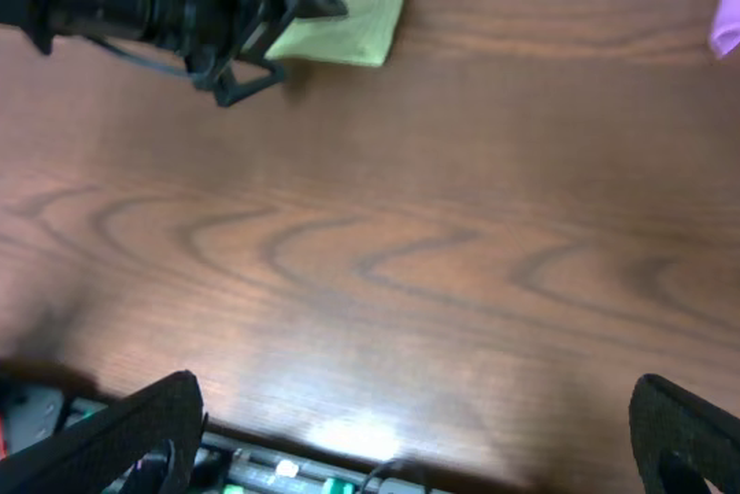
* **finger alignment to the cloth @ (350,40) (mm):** left 66, then up 73
